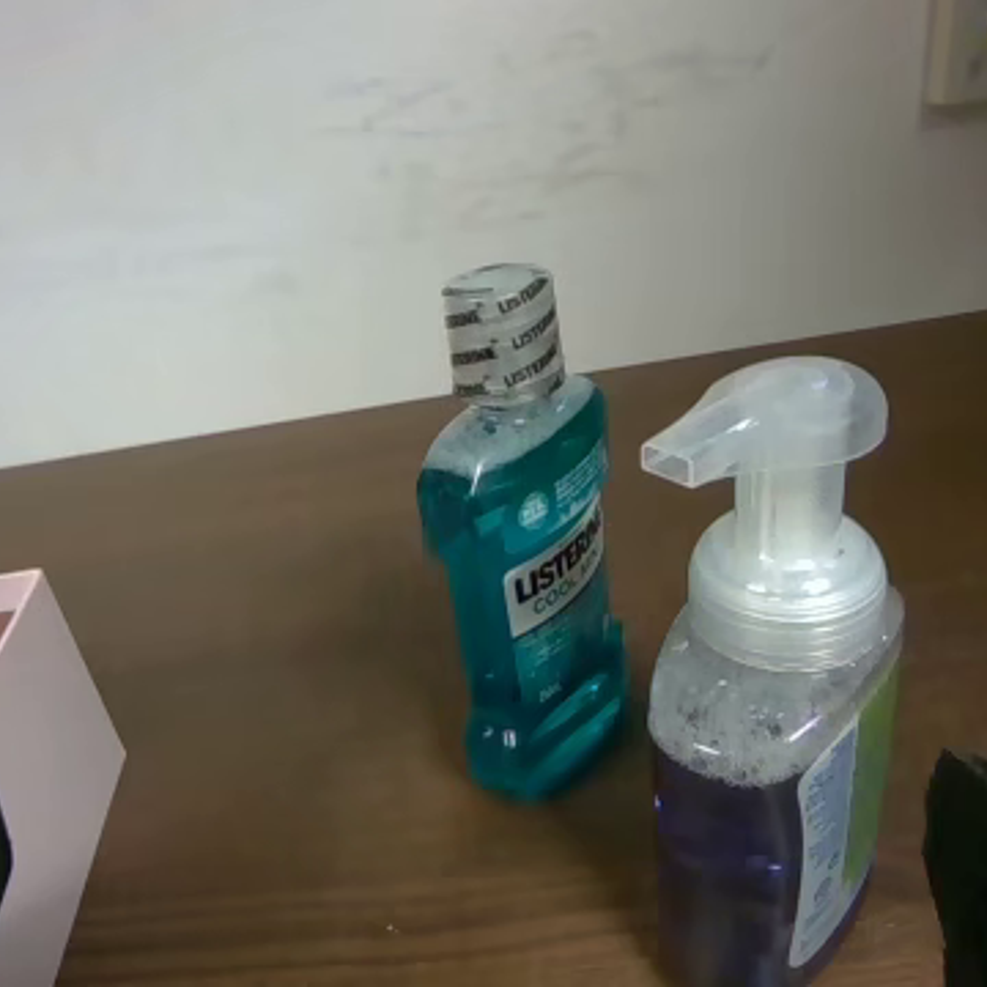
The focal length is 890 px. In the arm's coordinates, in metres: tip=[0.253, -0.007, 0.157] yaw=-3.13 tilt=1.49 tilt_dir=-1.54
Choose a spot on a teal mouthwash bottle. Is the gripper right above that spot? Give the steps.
Teal mouthwash bottle: pixel (508, 489)
Spot straight below the gripper: below the picture
Offset right in the picture ≈ 0.014 m
Offset up in the picture ≈ 0.154 m
Picture right, in the arm's axes = (cos(yaw), sin(yaw)) = (cos(-3.13), sin(-3.13)) = (-1.000, -0.012)
Picture up, in the arm's axes = (-sin(yaw), cos(yaw)) = (0.012, -1.000)
Move = offset right × picture right + offset up × picture up = 0.014 × (-1.000, -0.012) + 0.154 × (0.012, -1.000) = (-0.012, -0.154) m
New position = tip + move = (0.253, -0.007) + (-0.012, -0.154) = (0.241, -0.161) m
Distance to move = √((-0.012)² + (-0.154)²) = 0.154 m
Lined up (within 0.02 m)? 0.154 ≥ 0.02, so no
